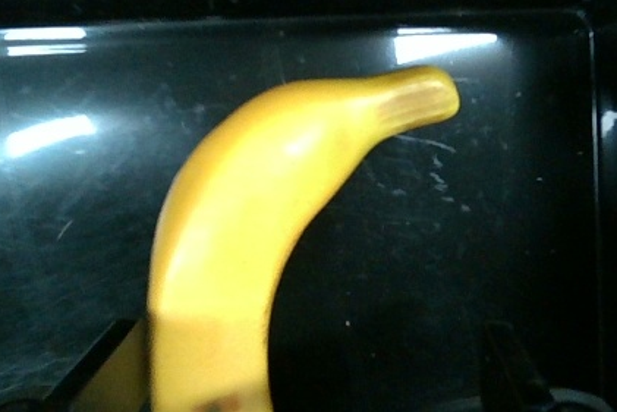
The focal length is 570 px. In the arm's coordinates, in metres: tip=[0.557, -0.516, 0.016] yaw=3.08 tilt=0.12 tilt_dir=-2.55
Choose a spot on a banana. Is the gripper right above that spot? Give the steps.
Banana: at (244, 222)
Going straight down, the gripper lands at: (311, 330)
Error right in the image ~ -0.018 m
Error up in the image ~ 0.042 m
Image right, in the arm's axes = (cos(yaw), sin(yaw)) = (cos(3.08), sin(3.08)) = (-0.998, 0.062)
Image up, in the arm's axes = (-sin(yaw), cos(yaw)) = (-0.062, -0.998)
Move = error right * image right + error up * image up = -0.018 * (-0.998, 0.062) + 0.042 * (-0.062, -0.998) = (0.015, -0.043) m
Goal = tip + move = (0.557, -0.516) + (0.015, -0.043) = (0.572, -0.559) m
Distance to move = sqrt(0.015**2 + (-0.043)**2) = 0.046 m
Lined up (within 0.02 m)? 0.046 >= 0.02, so no
